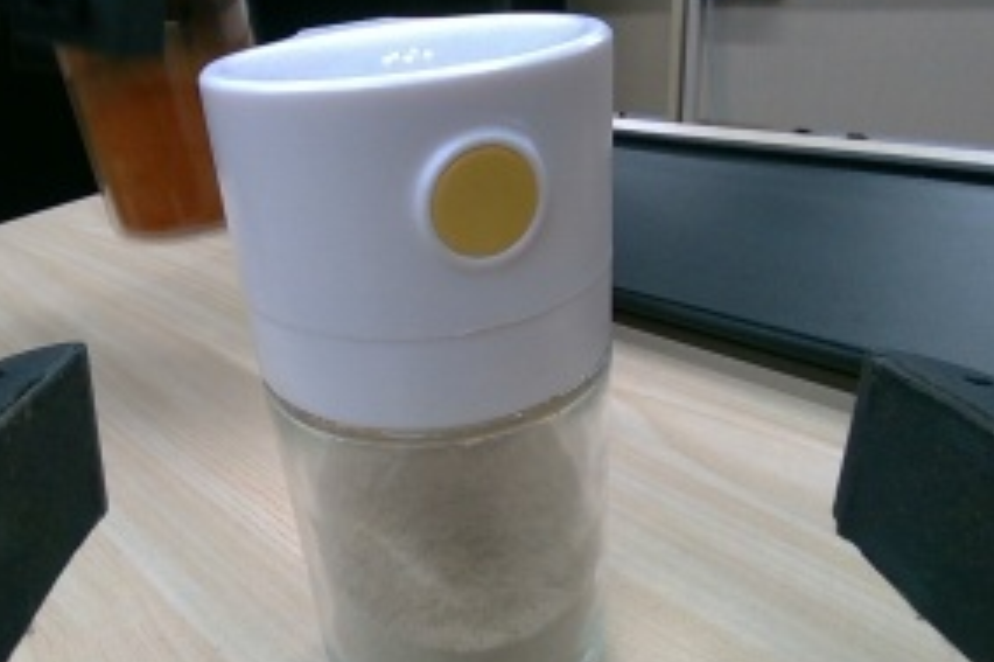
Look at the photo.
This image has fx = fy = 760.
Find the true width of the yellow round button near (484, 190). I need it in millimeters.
13 mm
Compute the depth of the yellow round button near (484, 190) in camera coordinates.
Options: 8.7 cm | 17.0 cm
8.7 cm
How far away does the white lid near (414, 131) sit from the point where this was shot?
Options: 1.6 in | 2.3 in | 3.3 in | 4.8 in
3.3 in
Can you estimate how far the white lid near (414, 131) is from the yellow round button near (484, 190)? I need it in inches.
0.4 in
